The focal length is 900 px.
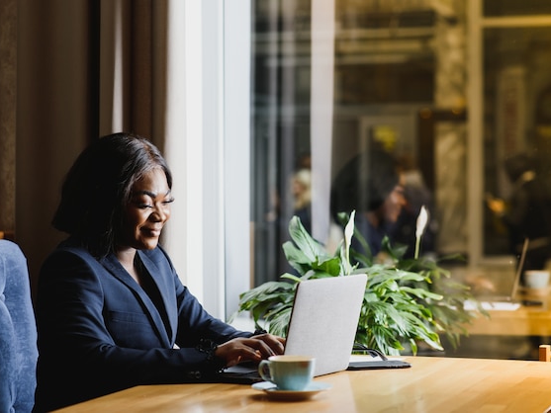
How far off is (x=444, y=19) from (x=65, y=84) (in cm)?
231

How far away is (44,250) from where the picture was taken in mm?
3034

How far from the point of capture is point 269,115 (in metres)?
3.63

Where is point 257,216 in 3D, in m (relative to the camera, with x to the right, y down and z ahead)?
(-0.07, 0.04, 3.60)

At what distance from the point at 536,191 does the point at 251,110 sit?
3.88 feet

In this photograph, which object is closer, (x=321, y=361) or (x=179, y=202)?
(x=321, y=361)

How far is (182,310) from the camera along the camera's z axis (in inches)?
101

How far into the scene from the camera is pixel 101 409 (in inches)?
66.1

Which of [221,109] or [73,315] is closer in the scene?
[73,315]

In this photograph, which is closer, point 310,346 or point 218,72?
point 310,346

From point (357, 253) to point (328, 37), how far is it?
2.81 ft

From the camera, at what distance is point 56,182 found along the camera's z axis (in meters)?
3.04

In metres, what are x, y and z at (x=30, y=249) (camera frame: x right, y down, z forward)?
(-0.83, 0.15, 3.04)

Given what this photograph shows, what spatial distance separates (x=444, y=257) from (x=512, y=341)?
427 mm

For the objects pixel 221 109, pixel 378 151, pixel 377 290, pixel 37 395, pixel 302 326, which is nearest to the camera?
pixel 302 326

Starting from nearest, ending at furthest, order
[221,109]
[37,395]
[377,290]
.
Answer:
[37,395] < [377,290] < [221,109]

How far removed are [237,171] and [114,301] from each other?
131 cm

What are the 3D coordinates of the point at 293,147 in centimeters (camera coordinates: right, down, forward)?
(7, -23, 360)

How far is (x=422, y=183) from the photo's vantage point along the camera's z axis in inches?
171

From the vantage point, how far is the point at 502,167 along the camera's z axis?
4.05 m

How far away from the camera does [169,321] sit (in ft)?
7.90

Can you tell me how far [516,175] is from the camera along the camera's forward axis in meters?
3.74

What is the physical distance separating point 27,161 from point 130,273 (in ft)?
2.72
